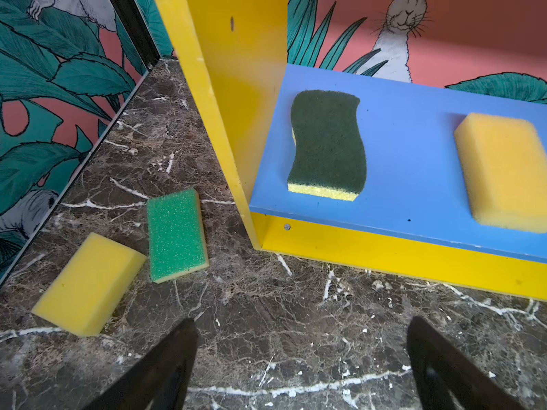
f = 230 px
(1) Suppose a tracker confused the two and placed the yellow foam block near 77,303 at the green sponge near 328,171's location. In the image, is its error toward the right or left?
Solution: right
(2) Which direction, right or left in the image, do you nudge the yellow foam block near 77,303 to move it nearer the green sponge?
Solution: right
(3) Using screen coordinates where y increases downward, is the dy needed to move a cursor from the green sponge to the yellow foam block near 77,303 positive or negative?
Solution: positive
